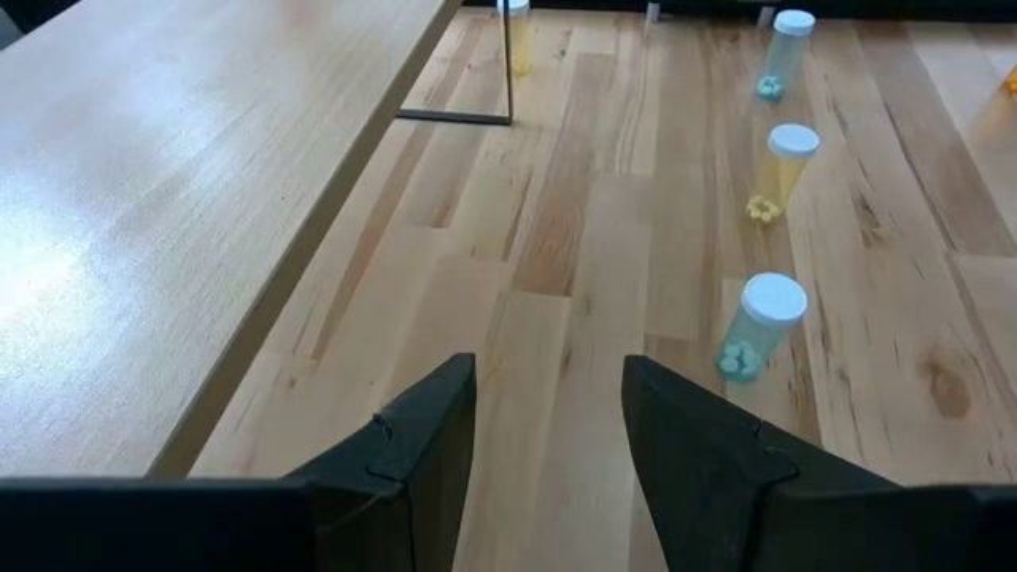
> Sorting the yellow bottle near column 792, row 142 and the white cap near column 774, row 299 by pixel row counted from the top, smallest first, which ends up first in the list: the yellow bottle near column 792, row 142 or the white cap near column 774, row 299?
the yellow bottle
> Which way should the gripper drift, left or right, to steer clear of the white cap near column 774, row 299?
left
